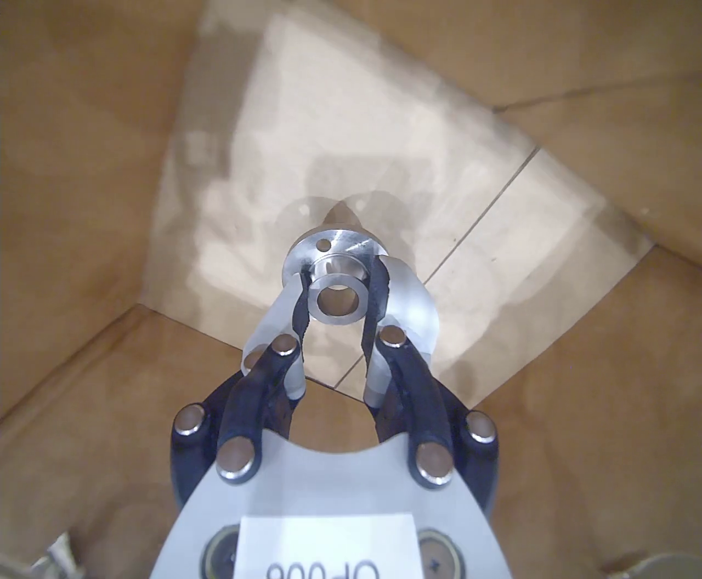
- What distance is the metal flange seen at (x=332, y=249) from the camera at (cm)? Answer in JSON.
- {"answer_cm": 12.5}
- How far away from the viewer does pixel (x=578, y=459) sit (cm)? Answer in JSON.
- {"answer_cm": 14.3}
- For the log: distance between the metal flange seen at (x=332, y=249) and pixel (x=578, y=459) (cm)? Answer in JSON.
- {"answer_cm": 19.1}
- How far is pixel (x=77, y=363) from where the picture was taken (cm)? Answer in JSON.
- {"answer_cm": 14.5}
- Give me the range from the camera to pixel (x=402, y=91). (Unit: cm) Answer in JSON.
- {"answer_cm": 12.5}
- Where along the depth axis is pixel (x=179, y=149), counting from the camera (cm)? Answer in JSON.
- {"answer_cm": 14.5}
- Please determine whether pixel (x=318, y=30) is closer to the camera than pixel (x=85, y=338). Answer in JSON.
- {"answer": true}
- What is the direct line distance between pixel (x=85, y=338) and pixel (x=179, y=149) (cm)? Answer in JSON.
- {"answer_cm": 12.3}
